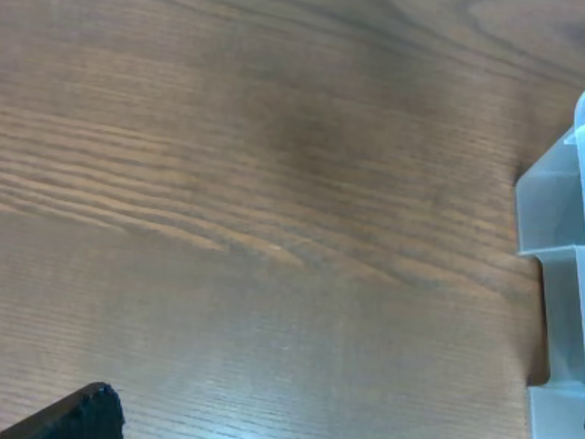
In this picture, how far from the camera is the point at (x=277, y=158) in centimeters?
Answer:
It's 39.3 cm away.
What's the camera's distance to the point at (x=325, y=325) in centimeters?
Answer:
That's 36.6 cm.
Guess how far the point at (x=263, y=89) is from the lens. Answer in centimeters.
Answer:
Somewhere near 40.5 cm.
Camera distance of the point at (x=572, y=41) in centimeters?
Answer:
The camera is 41.4 cm from the point at (x=572, y=41).
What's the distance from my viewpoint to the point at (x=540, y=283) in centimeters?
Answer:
Somewhere near 37.1 cm.
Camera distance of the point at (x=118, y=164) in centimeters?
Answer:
Maybe 39.3 cm.
